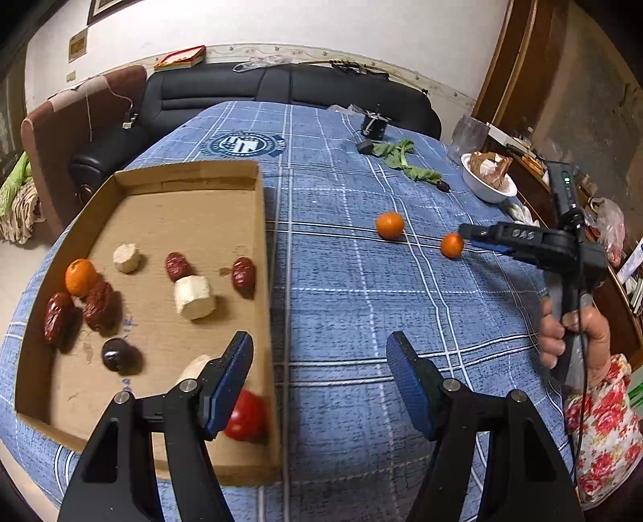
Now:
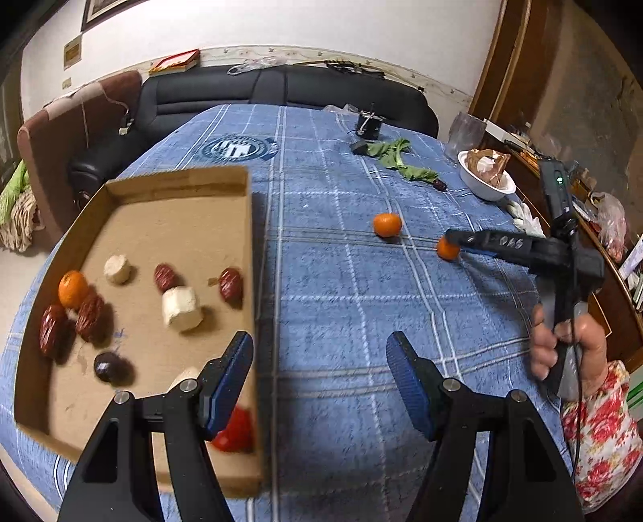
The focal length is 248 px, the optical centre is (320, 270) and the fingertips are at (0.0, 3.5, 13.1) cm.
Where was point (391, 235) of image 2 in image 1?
[396, 233]
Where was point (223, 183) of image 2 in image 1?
[233, 177]
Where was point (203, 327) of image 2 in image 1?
[215, 316]
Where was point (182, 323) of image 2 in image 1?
[195, 311]
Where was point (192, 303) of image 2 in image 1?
[206, 290]
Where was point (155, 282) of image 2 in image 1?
[167, 270]
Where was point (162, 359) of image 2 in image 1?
[172, 347]
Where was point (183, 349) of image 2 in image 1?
[195, 336]
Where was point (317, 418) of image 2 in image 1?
[328, 406]
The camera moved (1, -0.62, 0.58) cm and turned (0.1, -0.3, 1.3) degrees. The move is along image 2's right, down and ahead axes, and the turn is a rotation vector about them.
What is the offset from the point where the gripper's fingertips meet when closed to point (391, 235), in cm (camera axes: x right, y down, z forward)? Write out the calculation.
Same point in image 1: (396, 233)
Lens distortion: small
Without the rotation = (396, 233) rotated by (-0.1, 0.3, -1.3) degrees = (397, 232)
Shift in x = 397 - 391 = 6 px, too small to triangulate
Depth ~ 26.7 cm
Right of the camera ~ 7.9 cm
Down from the camera ~ -3.9 cm
From the fingertips = (right, down, depth) - fingertips = (7.9, -3.9, 26.7) - (0.0, 3.5, 13.1) = (7.9, -7.4, 13.6) cm
Is that point where the fingertips would close? no
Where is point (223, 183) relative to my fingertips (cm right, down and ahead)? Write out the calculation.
Same point in image 1: (233, 177)
Lens distortion: too large to triangulate
Depth ~ 26.6 cm
Right of the camera ~ -11.6 cm
Down from the camera ~ -10.3 cm
From the fingertips = (right, down, depth) - fingertips = (-11.6, -10.3, 26.6) - (0.0, 3.5, 13.1) = (-11.6, -13.8, 13.5) cm
Is that point where the fingertips would close? no
